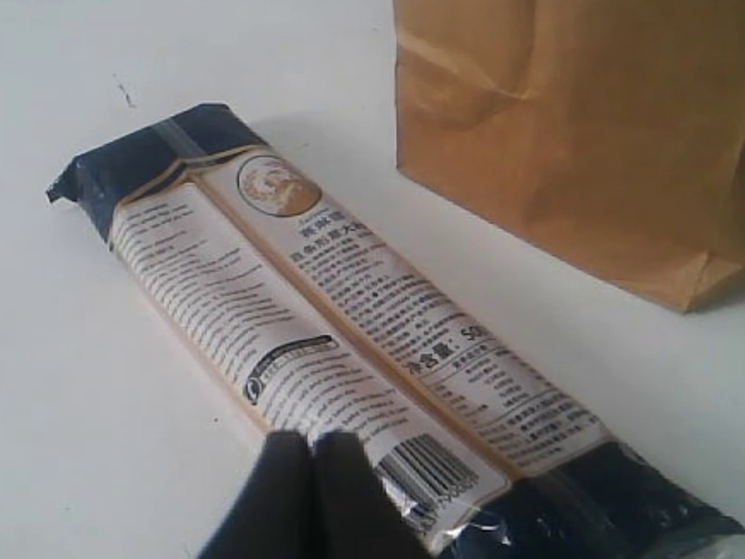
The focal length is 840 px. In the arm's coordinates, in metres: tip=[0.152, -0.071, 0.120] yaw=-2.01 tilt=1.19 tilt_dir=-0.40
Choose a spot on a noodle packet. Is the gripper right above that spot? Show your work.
Noodle packet: pixel (356, 341)
Going straight down, the gripper lands: below the image
Gap right in the image ≈ 0.007 m
Gap up in the image ≈ 0.118 m
Image right, in the arm's axes = (cos(yaw), sin(yaw)) = (cos(-2.01), sin(-2.01)) = (-0.425, -0.905)
Image up, in the arm's axes = (-sin(yaw), cos(yaw)) = (0.905, -0.425)
Move = gap right * image right + gap up * image up = 0.007 * (-0.425, -0.905) + 0.118 * (0.905, -0.425) = (0.104, -0.056) m
Goal = tip + move = (0.152, -0.071) + (0.104, -0.056) = (0.256, -0.127) m
Length of the move = sqrt(0.104^2 + (-0.056)^2) = 0.118 m
Lined up (within 0.02 m)? 0.118 >= 0.02, so no
